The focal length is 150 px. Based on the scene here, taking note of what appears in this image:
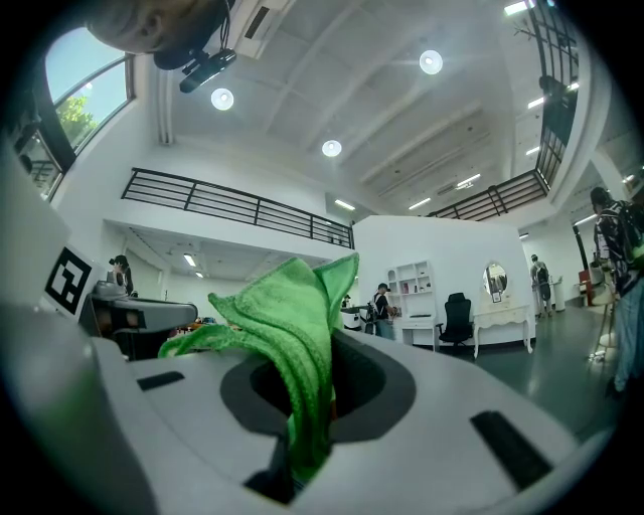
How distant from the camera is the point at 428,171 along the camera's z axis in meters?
4.746

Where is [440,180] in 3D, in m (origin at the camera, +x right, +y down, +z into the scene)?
(4.981, -3.101, 5.016)

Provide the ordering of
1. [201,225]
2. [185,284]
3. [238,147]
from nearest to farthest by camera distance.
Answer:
[201,225] < [238,147] < [185,284]

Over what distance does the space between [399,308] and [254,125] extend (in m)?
6.073

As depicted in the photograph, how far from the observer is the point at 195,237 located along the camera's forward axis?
2.274 metres

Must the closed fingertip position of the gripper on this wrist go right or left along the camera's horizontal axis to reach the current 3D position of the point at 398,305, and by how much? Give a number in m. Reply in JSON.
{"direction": "right", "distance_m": 1.665}

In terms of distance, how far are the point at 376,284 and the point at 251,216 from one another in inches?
131.58

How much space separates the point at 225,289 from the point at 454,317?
811.3cm

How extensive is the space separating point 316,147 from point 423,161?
3895 millimetres

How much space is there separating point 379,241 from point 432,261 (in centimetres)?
139.6

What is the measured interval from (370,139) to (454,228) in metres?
3.714

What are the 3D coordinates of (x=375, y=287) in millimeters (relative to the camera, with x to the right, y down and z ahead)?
(1353, 822, 3605)

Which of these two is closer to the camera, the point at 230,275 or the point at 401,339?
the point at 401,339

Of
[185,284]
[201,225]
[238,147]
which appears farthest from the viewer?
[185,284]

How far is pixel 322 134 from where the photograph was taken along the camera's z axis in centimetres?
391.6

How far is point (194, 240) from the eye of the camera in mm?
2625

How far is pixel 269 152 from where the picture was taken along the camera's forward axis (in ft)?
12.063

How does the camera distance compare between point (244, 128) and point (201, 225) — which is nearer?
point (201, 225)

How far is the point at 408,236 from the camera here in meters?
3.142

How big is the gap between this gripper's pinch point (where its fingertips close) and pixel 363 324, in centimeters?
342.5

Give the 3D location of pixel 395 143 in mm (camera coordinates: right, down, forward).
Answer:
(2439, -3645, 4010)

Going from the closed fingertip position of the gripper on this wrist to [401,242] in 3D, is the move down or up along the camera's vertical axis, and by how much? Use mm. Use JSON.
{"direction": "up", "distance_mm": 315}

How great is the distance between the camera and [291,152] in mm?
4086

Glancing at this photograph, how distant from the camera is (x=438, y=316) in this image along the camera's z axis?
2.348 meters

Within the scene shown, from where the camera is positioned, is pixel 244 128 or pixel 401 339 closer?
pixel 401 339

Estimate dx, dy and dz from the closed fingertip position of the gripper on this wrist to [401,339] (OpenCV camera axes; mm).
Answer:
(1504, 1537, 2298)

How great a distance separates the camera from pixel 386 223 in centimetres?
366.5
